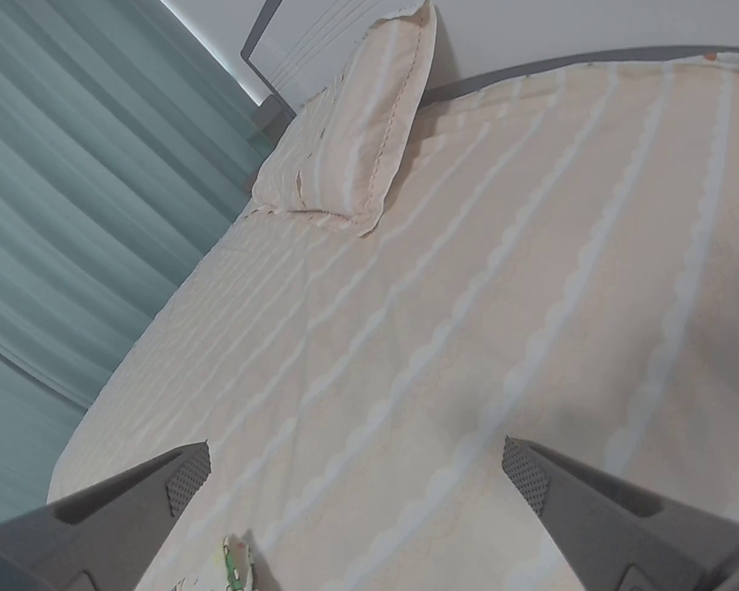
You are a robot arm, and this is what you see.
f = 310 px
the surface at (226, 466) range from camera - 31 cm
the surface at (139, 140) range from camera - 108 cm
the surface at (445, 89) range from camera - 56 cm
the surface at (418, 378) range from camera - 25 cm
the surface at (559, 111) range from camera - 34 cm
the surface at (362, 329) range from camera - 32 cm
